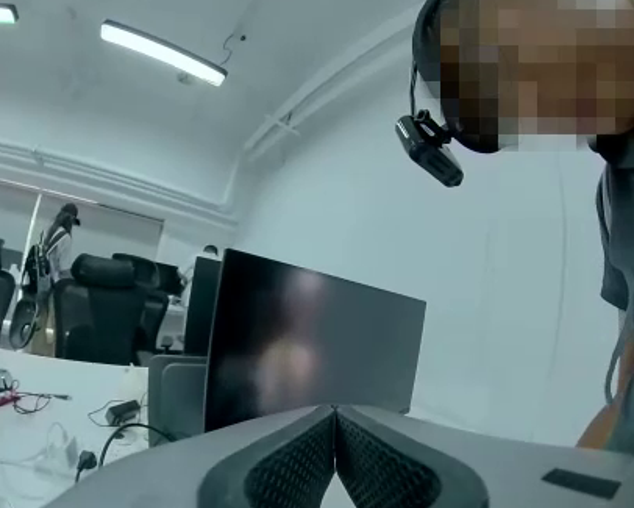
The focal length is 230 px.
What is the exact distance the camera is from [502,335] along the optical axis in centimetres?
72.7

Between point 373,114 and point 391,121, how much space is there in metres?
0.229

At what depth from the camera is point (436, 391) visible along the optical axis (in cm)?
84.1

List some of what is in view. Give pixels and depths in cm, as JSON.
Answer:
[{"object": "dark monitor", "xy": [309, 347], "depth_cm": 39.9}]

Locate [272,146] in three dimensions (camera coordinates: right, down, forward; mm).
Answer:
(-501, -1226, 2597)

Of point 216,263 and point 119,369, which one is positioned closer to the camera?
point 216,263

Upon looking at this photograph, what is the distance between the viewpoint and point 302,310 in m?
0.399

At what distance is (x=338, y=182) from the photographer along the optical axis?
5.920 feet

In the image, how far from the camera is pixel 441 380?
843 millimetres

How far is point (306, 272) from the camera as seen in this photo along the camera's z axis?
414mm

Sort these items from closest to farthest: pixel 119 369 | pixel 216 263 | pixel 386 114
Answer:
pixel 216 263
pixel 119 369
pixel 386 114

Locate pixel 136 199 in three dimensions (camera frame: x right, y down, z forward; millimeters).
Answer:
(-2056, -686, 2368)

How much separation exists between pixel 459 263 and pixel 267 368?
955 mm

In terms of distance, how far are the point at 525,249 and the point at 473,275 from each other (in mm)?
241

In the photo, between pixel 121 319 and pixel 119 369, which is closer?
pixel 119 369

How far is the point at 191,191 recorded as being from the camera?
257.2cm

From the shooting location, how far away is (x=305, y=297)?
1.332 ft

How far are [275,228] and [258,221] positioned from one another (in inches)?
18.68
